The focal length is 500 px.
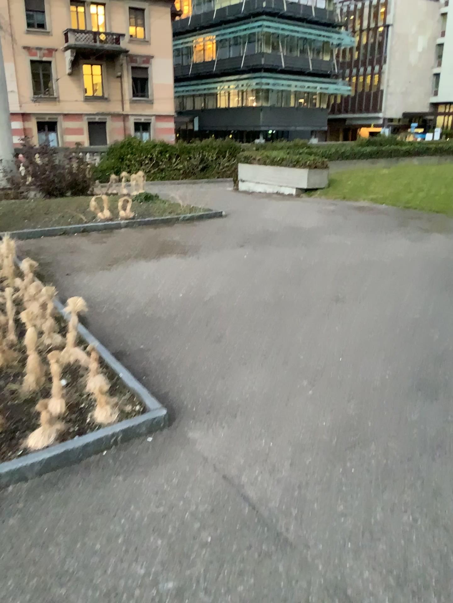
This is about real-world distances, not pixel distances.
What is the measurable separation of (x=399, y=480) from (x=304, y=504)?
17.0 inches

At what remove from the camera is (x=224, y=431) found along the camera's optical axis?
2.49 metres

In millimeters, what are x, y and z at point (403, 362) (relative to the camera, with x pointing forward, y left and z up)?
(3148, -1119, -428)

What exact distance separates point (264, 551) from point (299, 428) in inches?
30.7

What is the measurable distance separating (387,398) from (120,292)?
8.60 ft

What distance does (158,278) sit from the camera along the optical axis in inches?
193

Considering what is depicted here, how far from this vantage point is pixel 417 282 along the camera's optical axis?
4590 mm

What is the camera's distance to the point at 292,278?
4.81 m

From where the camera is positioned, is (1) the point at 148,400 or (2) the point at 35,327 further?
(2) the point at 35,327

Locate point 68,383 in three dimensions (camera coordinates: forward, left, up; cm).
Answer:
(281, 88, -50)

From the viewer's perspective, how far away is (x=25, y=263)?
383cm

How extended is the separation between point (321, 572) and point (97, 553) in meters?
0.80

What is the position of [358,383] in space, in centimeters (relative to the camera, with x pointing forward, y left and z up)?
(290, -77, -52)

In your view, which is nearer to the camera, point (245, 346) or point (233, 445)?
point (233, 445)

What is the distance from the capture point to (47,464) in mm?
2240

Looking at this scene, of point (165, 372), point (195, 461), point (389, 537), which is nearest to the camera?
point (389, 537)

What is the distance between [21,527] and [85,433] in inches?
20.2

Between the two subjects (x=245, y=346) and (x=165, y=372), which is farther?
(x=245, y=346)

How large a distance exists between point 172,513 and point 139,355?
56.9 inches

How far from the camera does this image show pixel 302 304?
4168mm

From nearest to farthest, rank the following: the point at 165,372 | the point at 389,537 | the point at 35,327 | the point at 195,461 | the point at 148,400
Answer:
the point at 389,537 → the point at 195,461 → the point at 148,400 → the point at 165,372 → the point at 35,327

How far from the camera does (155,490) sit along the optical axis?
6.91ft

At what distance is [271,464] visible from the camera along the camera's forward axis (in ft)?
7.34
